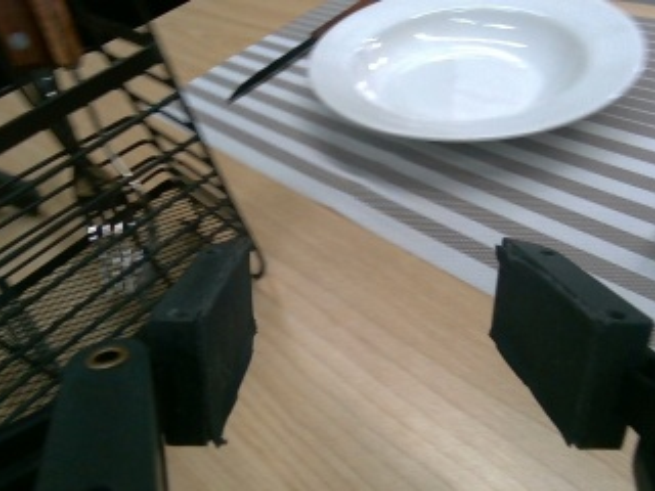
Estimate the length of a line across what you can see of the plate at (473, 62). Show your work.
Real size ≈ 19.9 cm
Edges: (308, 70), (641, 70)
Size in pixels = 641 − 308 = 333 px
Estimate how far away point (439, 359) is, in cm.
18.9
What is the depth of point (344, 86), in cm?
29.5
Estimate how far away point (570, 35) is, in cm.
29.9
